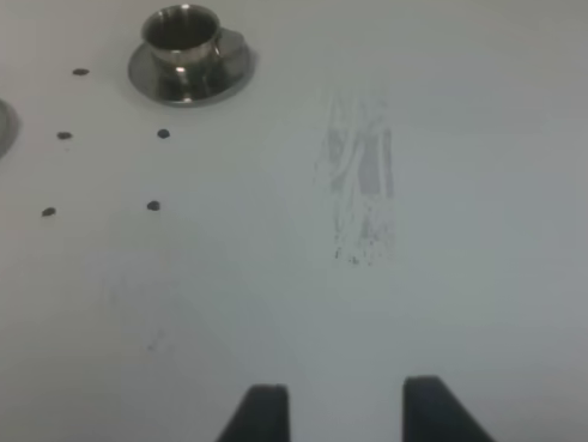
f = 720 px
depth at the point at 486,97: 53.1 cm
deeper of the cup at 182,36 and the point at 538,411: The cup at 182,36
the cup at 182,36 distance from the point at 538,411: 37.1 cm
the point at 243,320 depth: 41.4 cm
